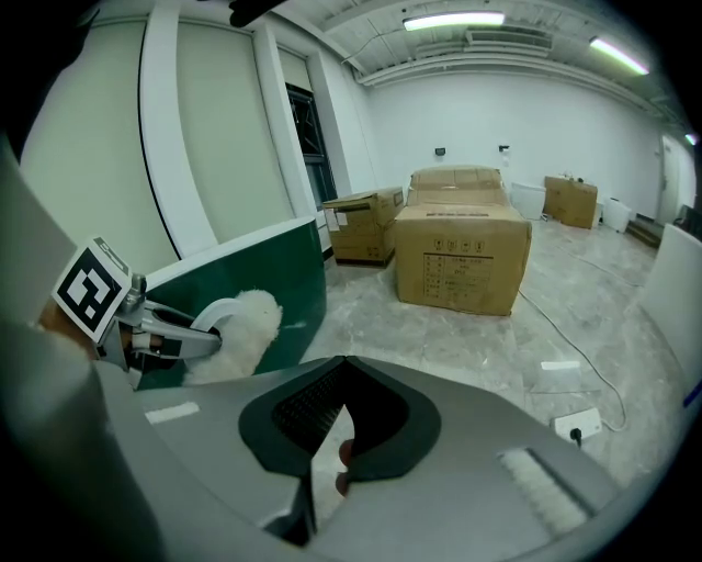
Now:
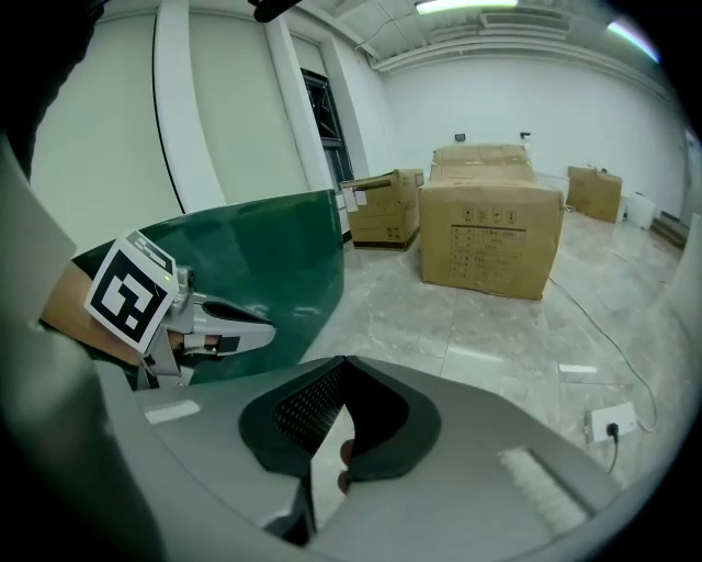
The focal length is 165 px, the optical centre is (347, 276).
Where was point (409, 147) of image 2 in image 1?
[391, 161]
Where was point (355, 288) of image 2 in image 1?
[337, 307]
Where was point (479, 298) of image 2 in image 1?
[451, 316]
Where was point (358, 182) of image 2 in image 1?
[339, 204]
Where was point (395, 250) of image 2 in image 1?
[375, 268]
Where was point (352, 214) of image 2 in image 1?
[334, 233]
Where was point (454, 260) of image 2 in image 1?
[427, 283]
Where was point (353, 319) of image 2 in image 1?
[335, 339]
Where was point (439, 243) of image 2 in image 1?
[413, 268]
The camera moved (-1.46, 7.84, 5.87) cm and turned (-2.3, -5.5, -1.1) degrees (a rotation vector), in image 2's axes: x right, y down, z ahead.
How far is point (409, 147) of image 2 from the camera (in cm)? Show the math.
Same point in image 1: (391, 161)
Lens distortion: too large to triangulate
Depth by eye ≈ 225.0 cm
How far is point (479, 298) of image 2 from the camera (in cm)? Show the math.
Same point in image 1: (451, 316)
Lens distortion: too large to triangulate
Depth by eye ≈ 59.7 cm
